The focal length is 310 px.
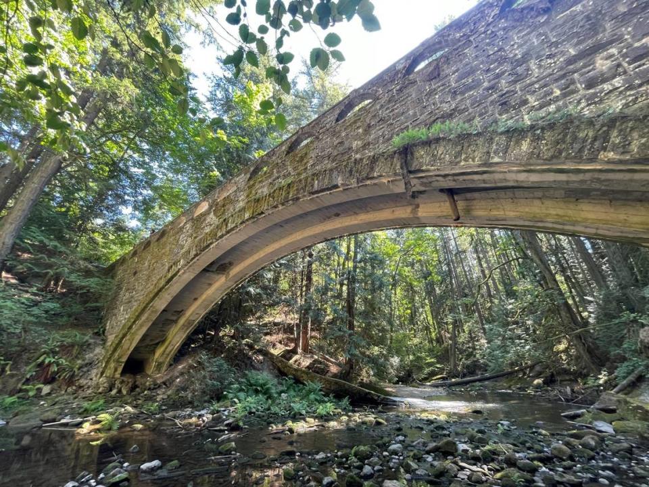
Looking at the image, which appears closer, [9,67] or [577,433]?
[9,67]

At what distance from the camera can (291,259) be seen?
409 inches

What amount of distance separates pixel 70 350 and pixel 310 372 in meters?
5.44

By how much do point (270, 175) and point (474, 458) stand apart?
4614mm

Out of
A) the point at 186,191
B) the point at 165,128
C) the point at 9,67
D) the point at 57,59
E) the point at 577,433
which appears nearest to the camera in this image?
the point at 9,67

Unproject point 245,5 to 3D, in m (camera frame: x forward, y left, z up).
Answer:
(1.46, 0.38, 1.13)

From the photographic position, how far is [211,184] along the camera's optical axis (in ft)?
32.7

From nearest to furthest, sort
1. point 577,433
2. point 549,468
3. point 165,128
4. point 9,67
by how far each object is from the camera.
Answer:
point 9,67
point 549,468
point 577,433
point 165,128

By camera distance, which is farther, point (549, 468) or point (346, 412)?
point (346, 412)

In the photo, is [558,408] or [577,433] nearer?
[577,433]

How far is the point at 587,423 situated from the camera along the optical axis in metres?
4.79

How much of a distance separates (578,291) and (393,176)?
12.2 m

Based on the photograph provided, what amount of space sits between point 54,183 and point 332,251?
358 inches

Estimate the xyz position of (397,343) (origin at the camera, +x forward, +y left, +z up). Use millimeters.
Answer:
(15312, -3622, -5003)

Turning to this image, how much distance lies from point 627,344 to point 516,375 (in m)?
4.81

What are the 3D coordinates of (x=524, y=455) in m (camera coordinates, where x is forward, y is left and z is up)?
(3.42, -2.23, -2.36)

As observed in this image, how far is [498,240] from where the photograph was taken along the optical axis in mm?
17625

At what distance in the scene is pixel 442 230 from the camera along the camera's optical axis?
21.3 m

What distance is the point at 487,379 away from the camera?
458 inches

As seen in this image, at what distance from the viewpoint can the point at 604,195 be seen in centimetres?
244

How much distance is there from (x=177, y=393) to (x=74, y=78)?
6891 mm

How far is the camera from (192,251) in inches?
230

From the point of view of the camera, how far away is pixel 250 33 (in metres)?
1.46
